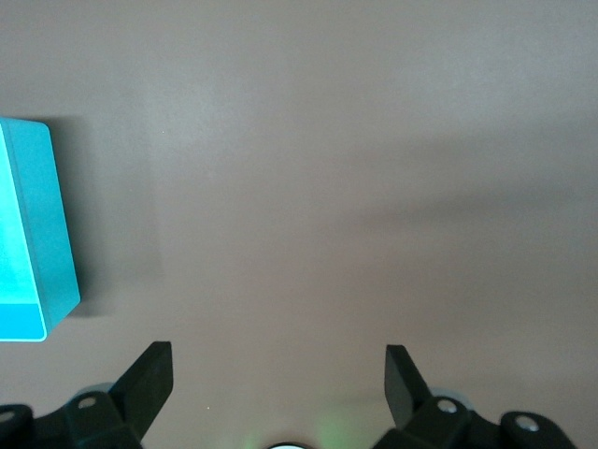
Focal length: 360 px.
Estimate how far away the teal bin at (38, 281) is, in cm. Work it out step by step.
Actual size ≈ 31.9 cm
Edge pixels: (40, 123), (40, 340)
Size in the image = 340 - 123 = 217 px
Depth = focal length * actual size / size in the image = 360 * 31.9 / 217 = 52.9 cm
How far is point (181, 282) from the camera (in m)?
0.609
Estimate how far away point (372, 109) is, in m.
0.532
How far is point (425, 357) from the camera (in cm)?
64.1
